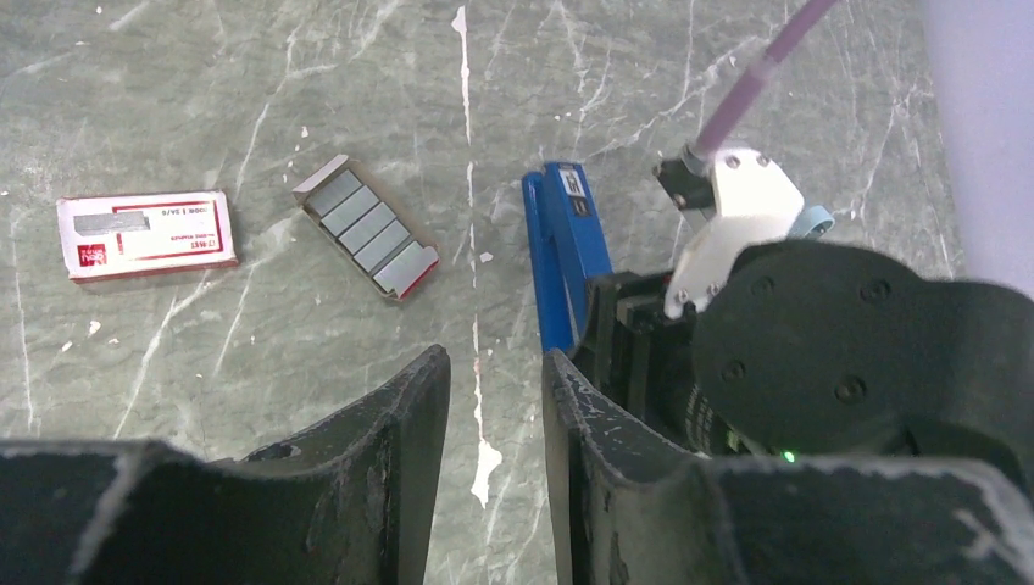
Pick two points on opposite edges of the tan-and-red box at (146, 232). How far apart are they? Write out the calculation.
True size ≈ 3.8 cm
Opposite edges: (143, 196), (151, 274)
Apparent size = √((151 - 143)² + (274 - 196)²) = 78 px
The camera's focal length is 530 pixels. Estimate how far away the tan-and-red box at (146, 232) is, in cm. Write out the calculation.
Depth = focal length × true size / apparent size = 530 × 3.8 / 78 = 25.8 cm
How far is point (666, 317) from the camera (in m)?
0.229
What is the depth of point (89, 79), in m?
0.260
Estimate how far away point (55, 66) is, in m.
0.255
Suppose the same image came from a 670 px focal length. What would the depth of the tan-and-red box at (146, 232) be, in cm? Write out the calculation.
Depth = focal length × true size / apparent size = 670 × 3.8 / 78 = 32.6 cm
